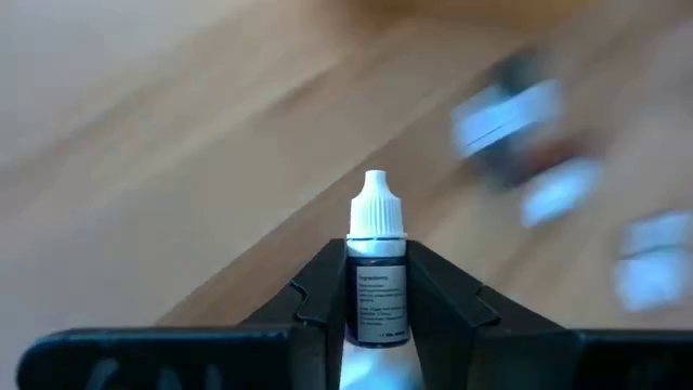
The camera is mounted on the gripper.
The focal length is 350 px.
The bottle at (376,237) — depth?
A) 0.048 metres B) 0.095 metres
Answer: B
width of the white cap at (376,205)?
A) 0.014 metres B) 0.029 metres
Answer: A
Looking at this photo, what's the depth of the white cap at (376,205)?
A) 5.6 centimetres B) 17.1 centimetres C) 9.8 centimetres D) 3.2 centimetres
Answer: C
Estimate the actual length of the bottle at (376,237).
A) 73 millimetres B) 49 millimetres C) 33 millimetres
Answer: B
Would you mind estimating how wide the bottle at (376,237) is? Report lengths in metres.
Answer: 0.016 metres.
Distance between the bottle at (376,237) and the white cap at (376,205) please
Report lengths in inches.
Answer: 0.4 inches.
